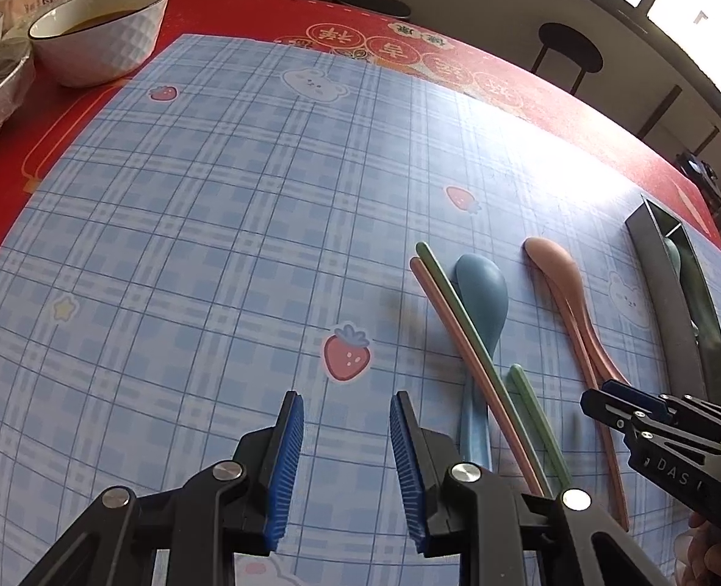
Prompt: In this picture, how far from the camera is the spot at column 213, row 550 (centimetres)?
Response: Roughly 5.0 cm.

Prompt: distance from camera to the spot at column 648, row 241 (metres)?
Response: Roughly 0.309 m.

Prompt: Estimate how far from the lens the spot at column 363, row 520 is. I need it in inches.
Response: It's 6.1 in away.

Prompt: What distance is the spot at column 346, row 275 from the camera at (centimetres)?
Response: Roughly 21.6 cm.

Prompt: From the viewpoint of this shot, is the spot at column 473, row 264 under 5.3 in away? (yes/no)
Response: no

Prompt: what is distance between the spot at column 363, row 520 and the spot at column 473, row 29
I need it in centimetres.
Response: Estimated: 134.7 cm.

